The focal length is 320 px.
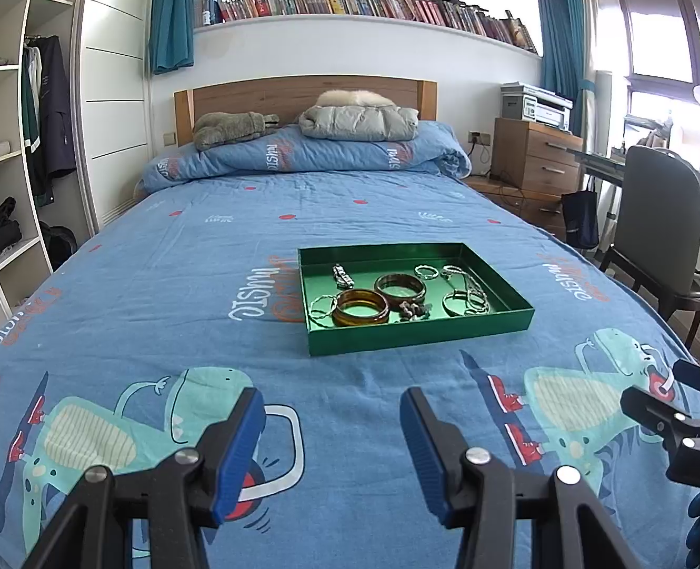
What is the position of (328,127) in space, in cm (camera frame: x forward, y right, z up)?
(131.0, -8.8, 69.6)

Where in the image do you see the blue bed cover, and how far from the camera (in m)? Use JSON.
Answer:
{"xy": [211, 270], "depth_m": 0.529}

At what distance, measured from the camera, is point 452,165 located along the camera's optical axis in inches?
57.92

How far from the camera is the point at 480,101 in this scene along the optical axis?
1.76 meters

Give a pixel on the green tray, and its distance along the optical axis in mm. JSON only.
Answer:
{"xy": [416, 332], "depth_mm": 357}

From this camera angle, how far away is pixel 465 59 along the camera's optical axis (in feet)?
5.33

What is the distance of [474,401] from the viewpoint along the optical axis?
0.962 ft

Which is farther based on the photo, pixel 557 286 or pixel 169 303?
pixel 557 286

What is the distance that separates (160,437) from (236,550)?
0.14 m

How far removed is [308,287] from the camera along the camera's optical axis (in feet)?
1.55

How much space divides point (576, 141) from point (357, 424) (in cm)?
217.1

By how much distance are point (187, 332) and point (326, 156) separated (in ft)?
3.84

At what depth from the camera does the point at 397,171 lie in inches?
56.63

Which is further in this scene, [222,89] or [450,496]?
[222,89]

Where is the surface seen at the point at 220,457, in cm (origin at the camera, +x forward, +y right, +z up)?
(7.1, -3.4, -4.5)

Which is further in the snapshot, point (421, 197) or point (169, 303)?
point (421, 197)

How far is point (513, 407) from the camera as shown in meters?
0.29

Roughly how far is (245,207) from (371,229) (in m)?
0.40

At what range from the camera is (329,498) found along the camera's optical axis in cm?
21.2
